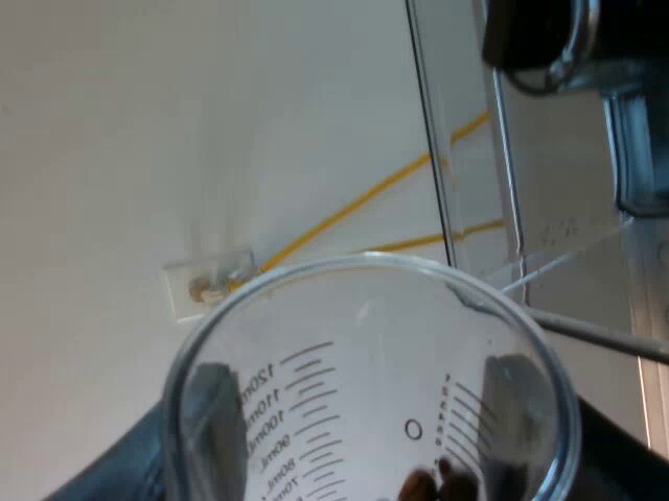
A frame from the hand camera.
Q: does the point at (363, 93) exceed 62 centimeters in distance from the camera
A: yes
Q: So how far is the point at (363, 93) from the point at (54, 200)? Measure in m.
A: It's about 0.431 meters.
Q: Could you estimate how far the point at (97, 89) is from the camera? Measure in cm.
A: Close to 82.0 centimeters.
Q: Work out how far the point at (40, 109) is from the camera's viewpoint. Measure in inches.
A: The point at (40, 109) sits about 31.8 inches away.
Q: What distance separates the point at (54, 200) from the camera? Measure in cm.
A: I'd estimate 81.4 centimeters.
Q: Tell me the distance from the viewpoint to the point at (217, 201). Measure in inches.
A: It's roughly 33.6 inches from the lens.
